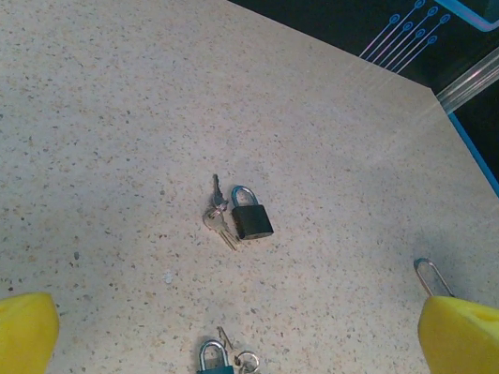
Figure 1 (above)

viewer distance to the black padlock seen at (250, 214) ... 319 mm.
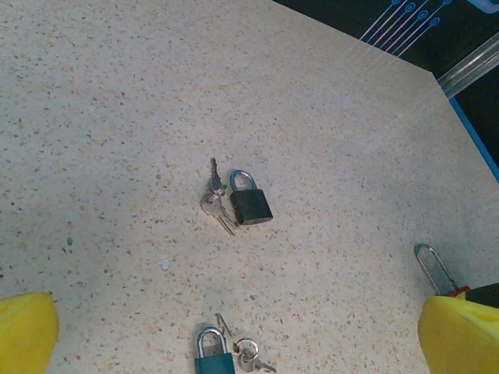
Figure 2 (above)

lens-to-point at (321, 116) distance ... 463 mm.
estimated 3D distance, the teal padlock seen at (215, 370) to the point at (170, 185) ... 138 mm.
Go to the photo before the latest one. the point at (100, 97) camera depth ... 312 mm.
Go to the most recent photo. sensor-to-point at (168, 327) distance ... 233 mm.
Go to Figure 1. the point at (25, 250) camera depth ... 219 mm.
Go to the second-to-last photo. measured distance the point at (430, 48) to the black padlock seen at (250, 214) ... 598 mm.
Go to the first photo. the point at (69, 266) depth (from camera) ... 228 mm.
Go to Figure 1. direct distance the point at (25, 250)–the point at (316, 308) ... 230 mm.
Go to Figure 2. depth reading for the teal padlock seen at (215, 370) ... 226 mm.
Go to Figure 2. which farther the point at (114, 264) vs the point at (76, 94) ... The point at (76, 94).
